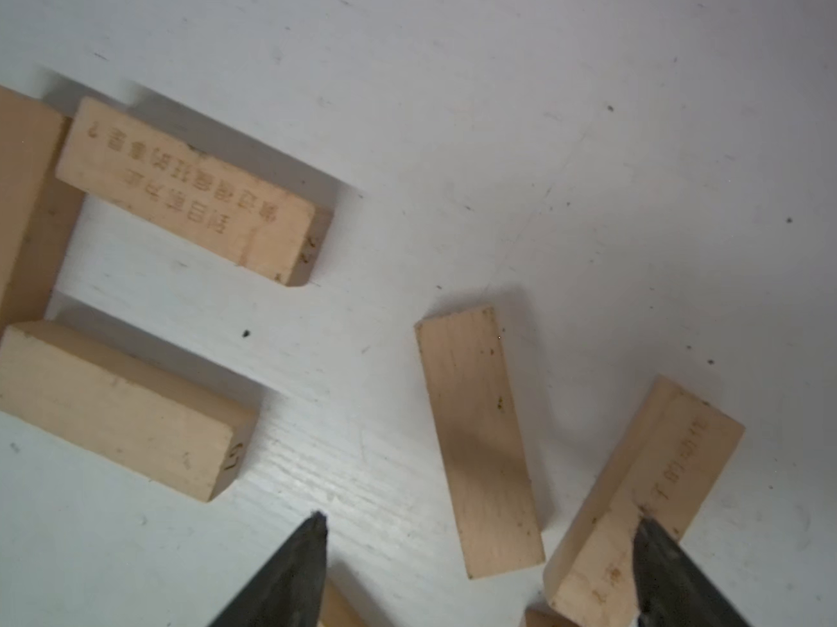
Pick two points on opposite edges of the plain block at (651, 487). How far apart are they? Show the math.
Physical size ≈ 7.4 cm
Opposite edges: (573, 619), (703, 401)
Apparent size = √((703 − 573)² + (619 − 401)²) = 254 px
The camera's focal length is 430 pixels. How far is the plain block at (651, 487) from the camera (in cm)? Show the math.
Distance = focal length × physical size / apparent size = 430 × 7.4 / 254 = 12.5 cm
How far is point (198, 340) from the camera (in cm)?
14.0
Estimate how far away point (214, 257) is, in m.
0.138
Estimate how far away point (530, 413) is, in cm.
14.0
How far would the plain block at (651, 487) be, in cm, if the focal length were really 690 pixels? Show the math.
Distance = focal length × physical size / apparent size = 690 × 7.4 / 254 = 20.1 cm
